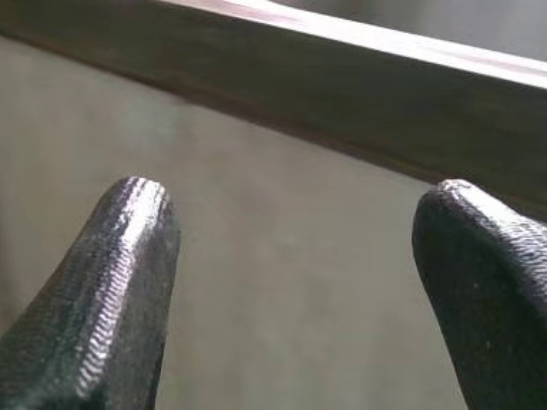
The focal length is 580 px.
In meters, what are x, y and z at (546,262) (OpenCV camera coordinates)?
(0.034, 0.007, 0.074)

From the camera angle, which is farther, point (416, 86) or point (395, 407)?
point (395, 407)

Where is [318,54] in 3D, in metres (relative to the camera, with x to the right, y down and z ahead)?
(0.032, -0.108, 0.409)

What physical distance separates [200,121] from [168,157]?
2.68 inches

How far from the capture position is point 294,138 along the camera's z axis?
18.66 inches

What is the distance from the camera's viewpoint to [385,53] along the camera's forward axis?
380 millimetres

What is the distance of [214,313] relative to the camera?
25.43 inches

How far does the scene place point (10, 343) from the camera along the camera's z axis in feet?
0.20

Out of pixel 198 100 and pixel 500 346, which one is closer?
pixel 500 346

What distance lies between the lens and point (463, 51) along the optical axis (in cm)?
39.3

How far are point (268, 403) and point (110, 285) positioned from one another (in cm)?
62.6

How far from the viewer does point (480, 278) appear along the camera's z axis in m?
0.08

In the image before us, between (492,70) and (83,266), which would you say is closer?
(83,266)

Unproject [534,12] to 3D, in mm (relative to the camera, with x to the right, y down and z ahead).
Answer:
(349, -258, 764)

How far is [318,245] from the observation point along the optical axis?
1.682 feet

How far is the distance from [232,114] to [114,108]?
16.8cm

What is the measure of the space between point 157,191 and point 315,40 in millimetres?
337

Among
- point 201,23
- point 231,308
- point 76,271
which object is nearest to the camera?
point 76,271

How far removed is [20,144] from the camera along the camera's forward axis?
78.1cm

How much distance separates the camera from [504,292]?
0.07 metres

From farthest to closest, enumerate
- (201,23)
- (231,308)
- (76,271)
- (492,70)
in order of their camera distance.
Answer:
1. (231,308)
2. (201,23)
3. (492,70)
4. (76,271)

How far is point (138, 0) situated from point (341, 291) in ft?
1.02

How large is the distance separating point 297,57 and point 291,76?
15mm
